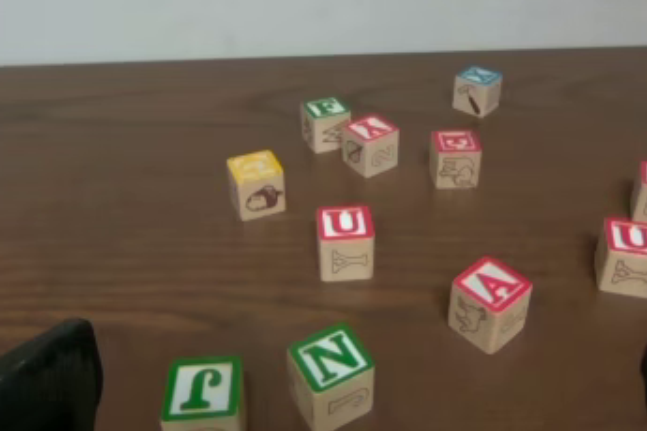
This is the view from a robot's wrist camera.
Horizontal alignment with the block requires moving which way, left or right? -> Right
